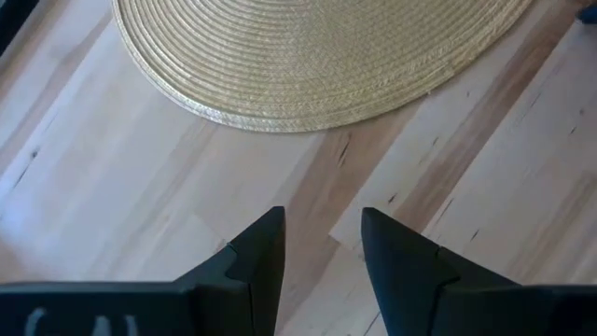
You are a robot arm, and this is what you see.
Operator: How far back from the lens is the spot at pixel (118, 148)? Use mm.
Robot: 235 mm.
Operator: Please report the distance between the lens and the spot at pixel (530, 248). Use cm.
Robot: 16.4 cm.
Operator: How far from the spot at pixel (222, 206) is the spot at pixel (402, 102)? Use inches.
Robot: 5.4 in.
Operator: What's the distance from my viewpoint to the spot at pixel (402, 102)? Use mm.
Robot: 190 mm.
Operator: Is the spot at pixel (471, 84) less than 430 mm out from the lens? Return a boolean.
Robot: True
